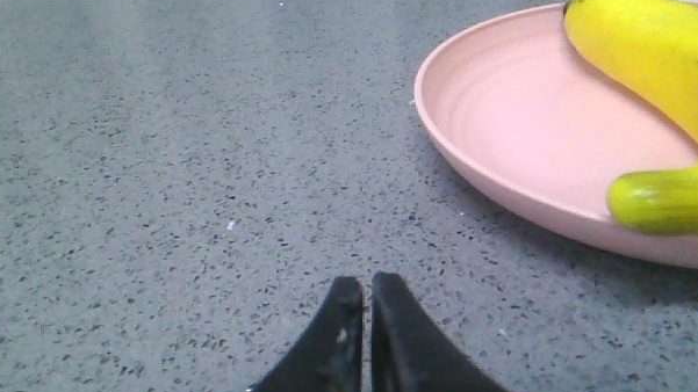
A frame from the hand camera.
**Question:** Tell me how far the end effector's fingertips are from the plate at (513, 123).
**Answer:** 17.5 cm

